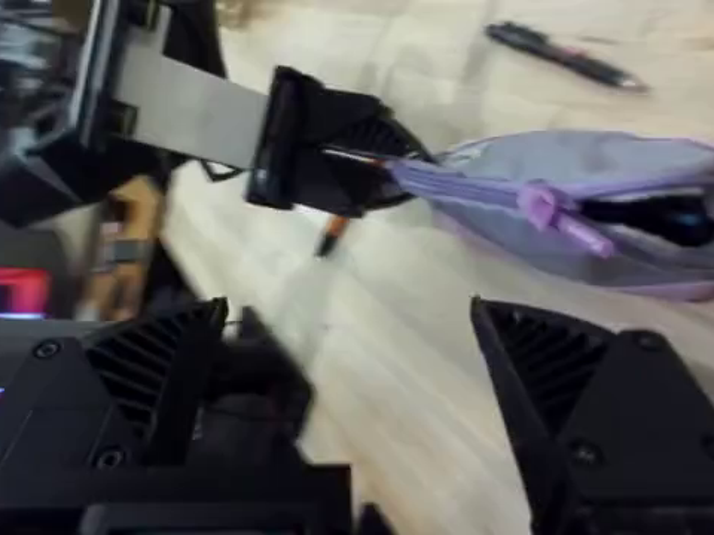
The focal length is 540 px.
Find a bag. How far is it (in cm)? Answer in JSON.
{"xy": [624, 210], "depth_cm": 25.4}
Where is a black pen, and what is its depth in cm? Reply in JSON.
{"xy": [521, 37], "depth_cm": 39.6}
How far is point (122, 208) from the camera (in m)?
1.947
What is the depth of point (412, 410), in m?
0.466
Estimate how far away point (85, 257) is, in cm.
244.4
